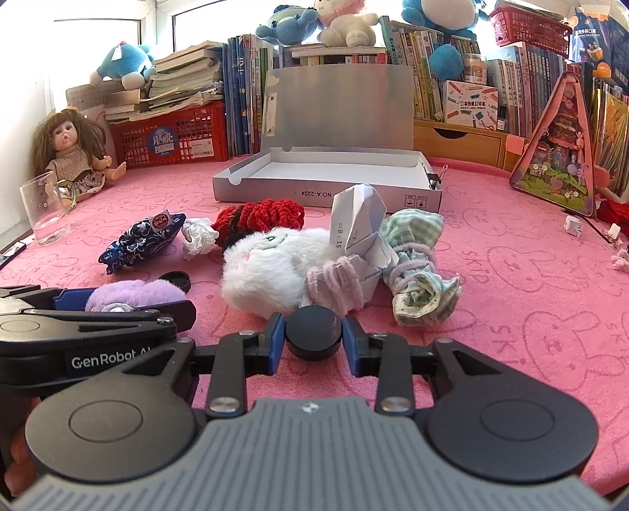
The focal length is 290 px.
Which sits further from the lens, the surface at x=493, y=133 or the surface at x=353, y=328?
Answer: The surface at x=493, y=133
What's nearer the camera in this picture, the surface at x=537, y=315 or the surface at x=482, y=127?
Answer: The surface at x=537, y=315
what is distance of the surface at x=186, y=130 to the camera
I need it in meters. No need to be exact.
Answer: 0.63 metres
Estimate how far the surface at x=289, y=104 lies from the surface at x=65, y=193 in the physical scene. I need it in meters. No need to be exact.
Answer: 0.53 metres
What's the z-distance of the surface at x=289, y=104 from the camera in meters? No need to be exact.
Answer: 0.57 metres
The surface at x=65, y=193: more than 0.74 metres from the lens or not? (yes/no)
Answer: No
